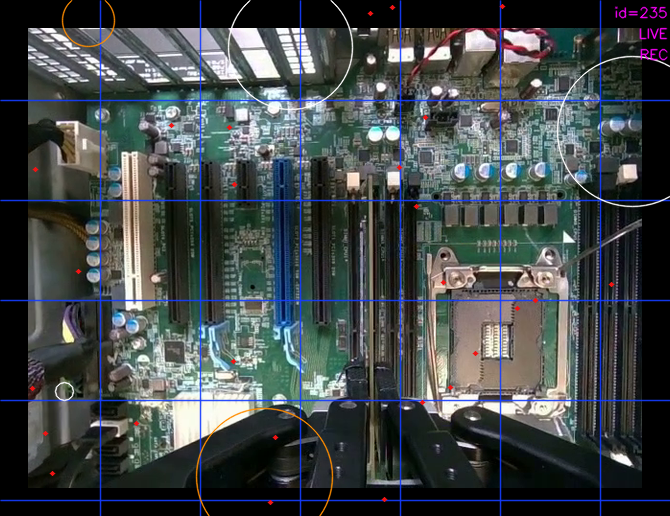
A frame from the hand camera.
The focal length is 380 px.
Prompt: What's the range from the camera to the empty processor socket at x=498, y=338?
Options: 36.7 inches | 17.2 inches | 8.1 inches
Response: 8.1 inches

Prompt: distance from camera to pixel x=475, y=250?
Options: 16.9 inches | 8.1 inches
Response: 8.1 inches

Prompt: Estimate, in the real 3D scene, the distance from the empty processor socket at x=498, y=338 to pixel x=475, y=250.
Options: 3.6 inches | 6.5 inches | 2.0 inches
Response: 2.0 inches

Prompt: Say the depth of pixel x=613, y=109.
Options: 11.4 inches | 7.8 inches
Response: 7.8 inches

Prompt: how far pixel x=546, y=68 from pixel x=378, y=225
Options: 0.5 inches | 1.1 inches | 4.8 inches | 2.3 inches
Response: 4.8 inches

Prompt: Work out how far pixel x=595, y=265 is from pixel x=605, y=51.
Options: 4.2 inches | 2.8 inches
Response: 4.2 inches

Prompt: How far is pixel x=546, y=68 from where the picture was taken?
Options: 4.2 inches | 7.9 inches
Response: 7.9 inches

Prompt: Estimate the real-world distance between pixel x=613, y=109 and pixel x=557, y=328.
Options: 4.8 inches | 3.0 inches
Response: 4.8 inches

